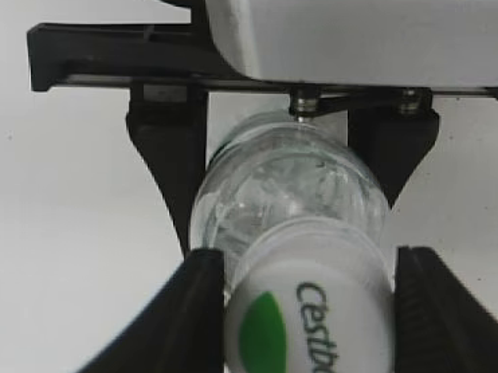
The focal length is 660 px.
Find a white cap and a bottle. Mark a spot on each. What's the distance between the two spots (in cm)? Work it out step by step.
White cap: at (310, 305), depth ~ 10.9 cm
Bottle: at (317, 264), depth ~ 10.9 cm
Offset in the image plane ~ 0.7 cm
Depth offset = 10.9 - 10.9 = 0.0 cm
Straight-line distance = sqrt(offset in the image plane**2 + depth offset**2) = sqrt(0.7**2 + 0.0**2) = 0.7 cm
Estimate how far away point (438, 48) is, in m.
0.14
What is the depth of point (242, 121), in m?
0.28
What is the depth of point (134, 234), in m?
0.29
